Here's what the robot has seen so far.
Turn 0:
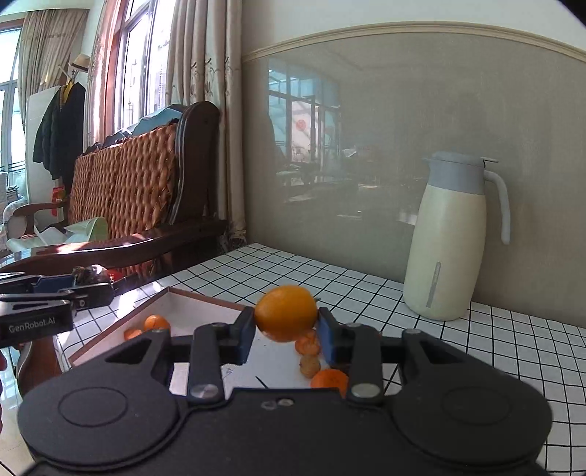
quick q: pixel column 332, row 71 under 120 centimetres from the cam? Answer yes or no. Yes
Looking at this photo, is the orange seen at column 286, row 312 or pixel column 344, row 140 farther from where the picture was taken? pixel column 344, row 140
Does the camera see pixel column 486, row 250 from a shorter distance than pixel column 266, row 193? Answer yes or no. Yes
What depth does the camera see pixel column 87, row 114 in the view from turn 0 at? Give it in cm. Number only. 144.1
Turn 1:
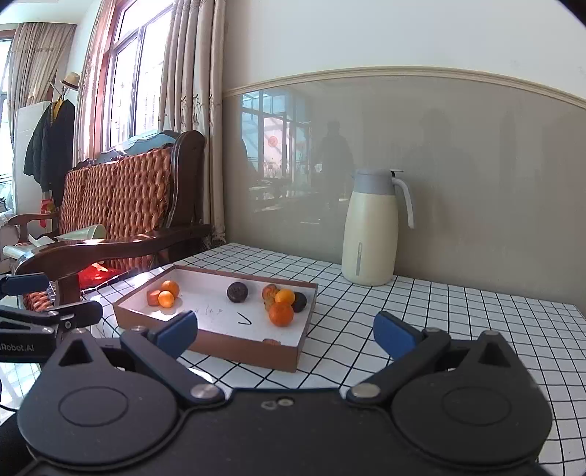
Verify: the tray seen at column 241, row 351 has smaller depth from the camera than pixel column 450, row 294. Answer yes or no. Yes
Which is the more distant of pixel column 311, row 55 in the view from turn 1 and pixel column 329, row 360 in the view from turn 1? pixel column 311, row 55 in the view from turn 1
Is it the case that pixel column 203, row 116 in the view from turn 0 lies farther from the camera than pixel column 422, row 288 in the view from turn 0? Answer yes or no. Yes
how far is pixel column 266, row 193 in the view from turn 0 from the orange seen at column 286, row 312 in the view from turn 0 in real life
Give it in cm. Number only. 63.4
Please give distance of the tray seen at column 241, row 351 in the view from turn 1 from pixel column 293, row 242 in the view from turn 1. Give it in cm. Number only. 54.1
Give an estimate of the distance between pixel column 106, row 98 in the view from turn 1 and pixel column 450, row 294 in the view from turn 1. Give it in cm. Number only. 250.3
